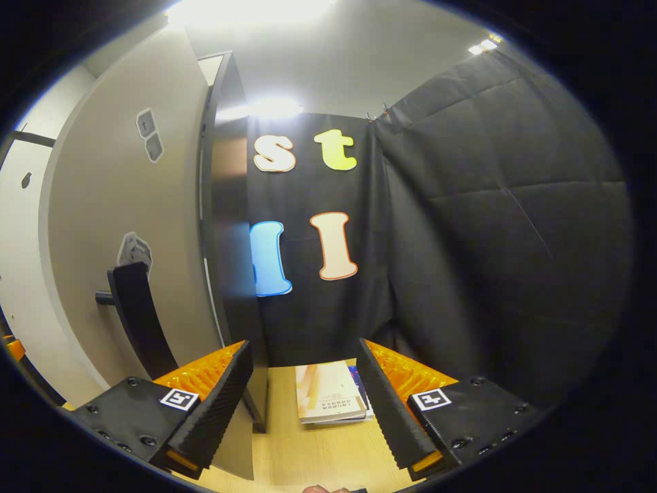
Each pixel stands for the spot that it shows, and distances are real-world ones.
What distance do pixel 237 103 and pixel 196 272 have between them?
0.49m

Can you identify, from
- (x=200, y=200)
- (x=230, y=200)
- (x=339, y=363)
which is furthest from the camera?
(x=339, y=363)

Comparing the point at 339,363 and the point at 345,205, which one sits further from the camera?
the point at 345,205

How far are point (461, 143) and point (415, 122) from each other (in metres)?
0.28

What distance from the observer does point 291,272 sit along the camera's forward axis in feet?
2.72

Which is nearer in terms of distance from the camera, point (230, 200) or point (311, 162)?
point (230, 200)

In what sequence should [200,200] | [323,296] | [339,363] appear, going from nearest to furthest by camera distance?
1. [200,200]
2. [339,363]
3. [323,296]

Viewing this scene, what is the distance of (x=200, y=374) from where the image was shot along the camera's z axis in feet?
0.26

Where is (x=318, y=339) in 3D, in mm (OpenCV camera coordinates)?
(-35, 451, 850)

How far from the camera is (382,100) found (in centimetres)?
94.0

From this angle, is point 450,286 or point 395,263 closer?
point 450,286

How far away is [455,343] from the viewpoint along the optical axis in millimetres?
602

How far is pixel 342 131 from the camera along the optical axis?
0.97 meters

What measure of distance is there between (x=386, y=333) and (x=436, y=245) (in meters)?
0.53

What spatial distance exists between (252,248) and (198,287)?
1.625 ft

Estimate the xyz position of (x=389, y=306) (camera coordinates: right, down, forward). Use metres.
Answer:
(0.281, 0.306, 0.927)

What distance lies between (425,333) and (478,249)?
43.6cm

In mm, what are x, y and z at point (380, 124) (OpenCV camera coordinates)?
(281, -705, 924)

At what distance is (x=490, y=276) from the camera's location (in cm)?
48.7

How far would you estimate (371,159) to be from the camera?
0.98 metres

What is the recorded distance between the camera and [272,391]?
1.944ft

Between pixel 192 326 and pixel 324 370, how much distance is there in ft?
1.79

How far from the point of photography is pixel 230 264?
36.5cm
